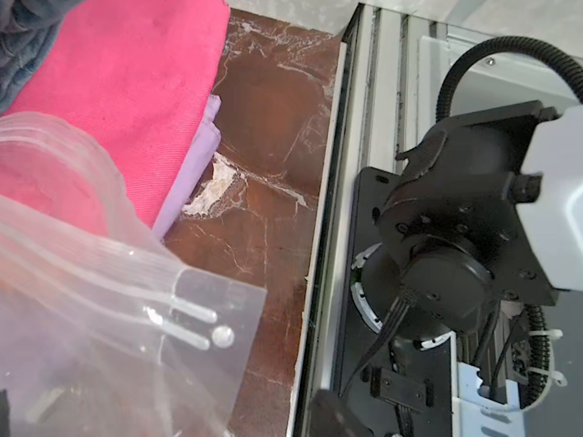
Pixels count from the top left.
Query: What distance is the spot at 444,151 from the camera at?
Result: 247 millimetres
Query: Relative to the spot at 483,150, how far back does the spot at 293,49 sit?
Result: 221 millimetres
Query: What's the distance to the spot at 181,106 from the camera position?
Result: 276 millimetres
Query: how far is it the spot at 444,151 to the spot at 196,185
Result: 185 millimetres
Query: Is it the case that the spot at 54,116 lies farther from the camera than the spot at 196,185? Return a boolean.
Result: False
Query: how far is the spot at 54,116 from the spot at 293,49 in real life
Result: 281 millimetres
